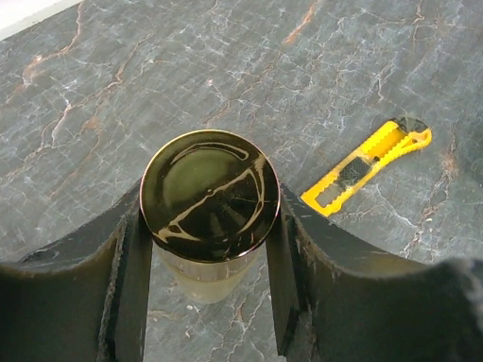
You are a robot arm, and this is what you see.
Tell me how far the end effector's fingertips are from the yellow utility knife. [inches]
Around 7.9 inches.
